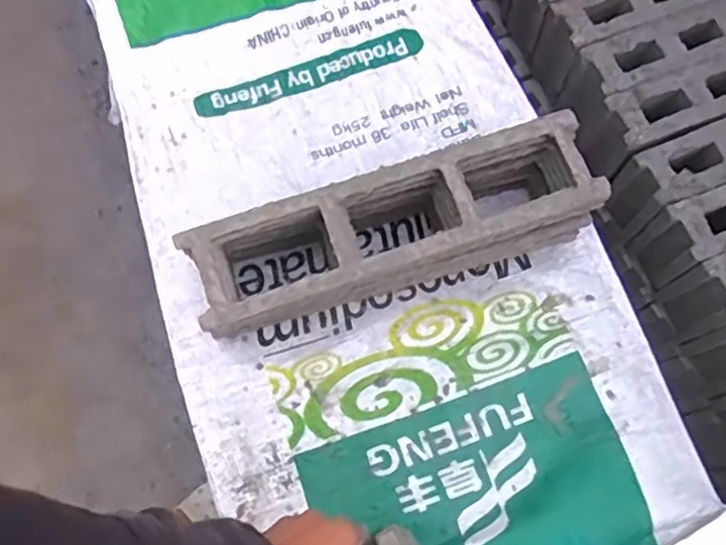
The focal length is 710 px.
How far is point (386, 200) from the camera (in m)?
0.632
